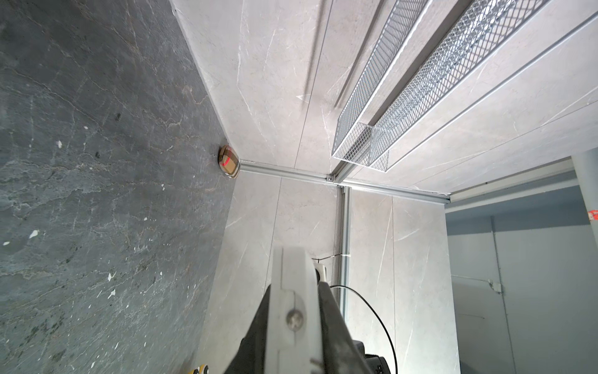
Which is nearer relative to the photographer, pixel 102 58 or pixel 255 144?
pixel 102 58

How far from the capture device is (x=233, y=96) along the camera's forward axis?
0.509m

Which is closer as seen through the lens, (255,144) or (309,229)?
(255,144)

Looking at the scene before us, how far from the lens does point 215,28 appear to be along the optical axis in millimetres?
351

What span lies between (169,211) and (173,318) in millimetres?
246

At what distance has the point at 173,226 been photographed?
0.387 meters

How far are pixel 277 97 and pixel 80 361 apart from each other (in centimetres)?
48.7

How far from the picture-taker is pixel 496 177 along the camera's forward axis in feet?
2.383

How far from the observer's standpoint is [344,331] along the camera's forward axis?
2.70 inches

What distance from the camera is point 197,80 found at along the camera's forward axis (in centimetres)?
39.9

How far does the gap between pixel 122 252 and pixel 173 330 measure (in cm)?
29.2

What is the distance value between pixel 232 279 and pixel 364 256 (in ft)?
1.717

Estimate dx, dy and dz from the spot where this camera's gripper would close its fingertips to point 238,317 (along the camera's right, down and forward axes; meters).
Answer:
(-0.214, 0.416, 0.650)

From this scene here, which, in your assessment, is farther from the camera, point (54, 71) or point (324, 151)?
point (324, 151)

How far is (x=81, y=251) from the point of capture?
0.211 meters

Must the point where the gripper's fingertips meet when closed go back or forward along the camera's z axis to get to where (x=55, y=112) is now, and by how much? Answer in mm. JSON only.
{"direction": "forward", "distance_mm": 76}

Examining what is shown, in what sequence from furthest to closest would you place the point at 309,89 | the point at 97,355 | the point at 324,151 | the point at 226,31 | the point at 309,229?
the point at 309,229 → the point at 324,151 → the point at 309,89 → the point at 226,31 → the point at 97,355

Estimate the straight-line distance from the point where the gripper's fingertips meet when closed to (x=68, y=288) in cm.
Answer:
25.2

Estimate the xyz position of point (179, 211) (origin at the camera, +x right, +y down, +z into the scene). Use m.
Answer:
(-0.231, 0.062, 0.406)

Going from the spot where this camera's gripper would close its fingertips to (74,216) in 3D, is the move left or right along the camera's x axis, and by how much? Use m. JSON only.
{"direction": "left", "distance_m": 0.212}

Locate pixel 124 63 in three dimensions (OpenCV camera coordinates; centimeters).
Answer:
(-19.1, -11.7, 22.8)

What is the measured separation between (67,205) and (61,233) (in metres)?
0.024

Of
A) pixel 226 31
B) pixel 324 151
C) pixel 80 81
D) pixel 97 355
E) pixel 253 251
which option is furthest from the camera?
pixel 253 251

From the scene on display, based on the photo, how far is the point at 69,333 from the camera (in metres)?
0.212

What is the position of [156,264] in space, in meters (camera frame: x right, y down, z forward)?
(-0.239, 0.136, 0.350)

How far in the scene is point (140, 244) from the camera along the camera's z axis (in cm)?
30.1

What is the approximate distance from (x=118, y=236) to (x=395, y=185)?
931 mm
